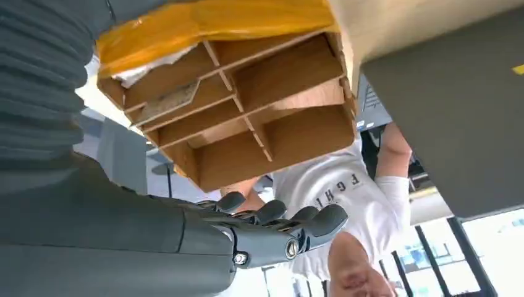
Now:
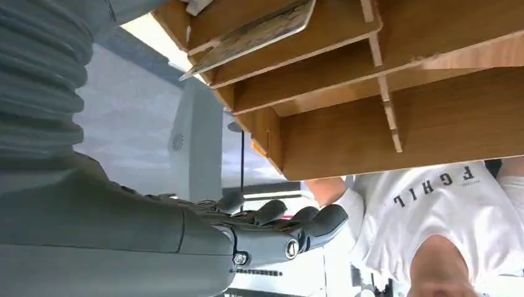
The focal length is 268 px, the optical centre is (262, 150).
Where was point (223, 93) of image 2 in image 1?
[150, 135]
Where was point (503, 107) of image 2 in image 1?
[320, 127]
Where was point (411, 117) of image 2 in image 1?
[275, 138]
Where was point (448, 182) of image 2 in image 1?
[343, 188]
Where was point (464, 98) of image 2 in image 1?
[302, 124]
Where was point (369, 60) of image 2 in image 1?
[237, 109]
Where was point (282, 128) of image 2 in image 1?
[195, 156]
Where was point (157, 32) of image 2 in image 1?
[90, 94]
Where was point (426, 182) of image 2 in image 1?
[327, 191]
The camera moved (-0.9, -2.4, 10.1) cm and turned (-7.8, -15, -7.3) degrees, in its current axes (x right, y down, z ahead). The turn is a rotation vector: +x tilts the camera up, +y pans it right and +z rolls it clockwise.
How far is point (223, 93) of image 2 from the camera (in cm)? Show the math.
Same point in image 1: (150, 135)
Lens distortion: small
Corrected for the turn = (150, 135) rotated by (7.8, 15, 7.3) degrees = (229, 91)
Shift in x = 229 - 223 = 6 px, too small to triangulate
Estimated depth ≈ 18.0 cm
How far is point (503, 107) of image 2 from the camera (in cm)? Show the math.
Same point in image 1: (320, 127)
Lens distortion: small
Corrected for the turn = (320, 127) rotated by (7.8, 15, 7.3) degrees = (407, 99)
Shift in x = 407 - 503 = -96 px
Pixels from centre = 407 - 262 = 145 px
Depth = (focal length * move right - pixels from centre * move ahead) / shift = (268 * (-0.9) - 145 * 10.1) / (-96) = (-241.2 - 1464.5) / (-96) = -1705.7 / (-96) = 17.8 cm
